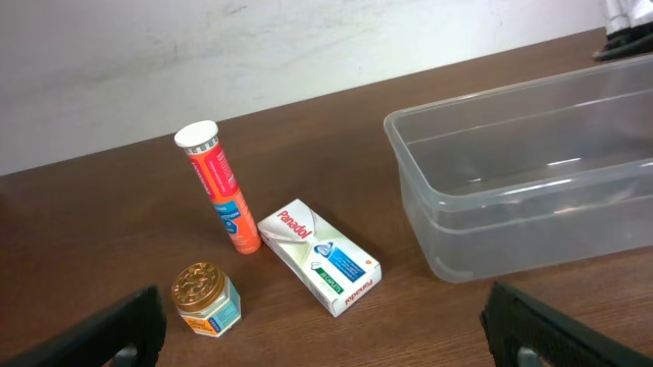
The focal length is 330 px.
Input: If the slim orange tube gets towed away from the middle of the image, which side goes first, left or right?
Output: left
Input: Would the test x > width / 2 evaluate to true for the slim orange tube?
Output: no
